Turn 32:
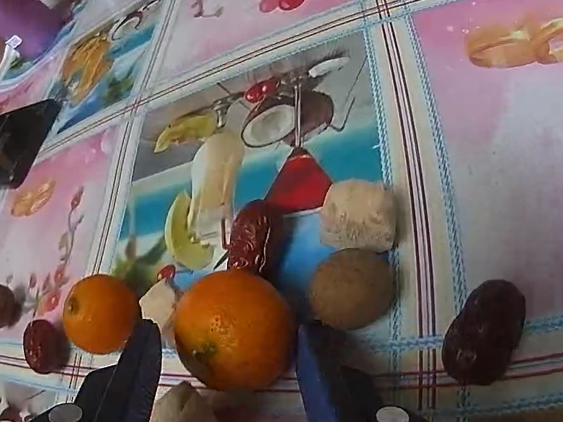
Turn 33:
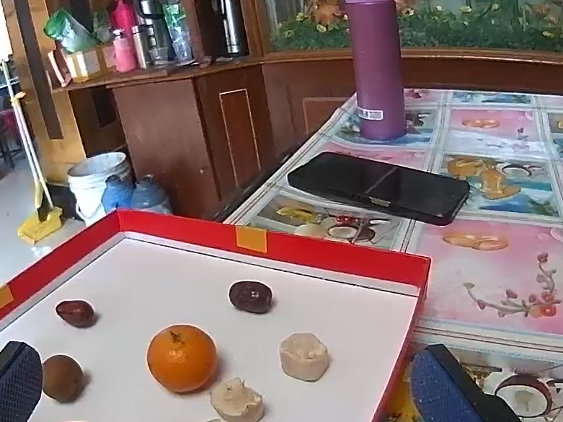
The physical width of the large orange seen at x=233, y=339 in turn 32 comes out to 3.6 centimetres.
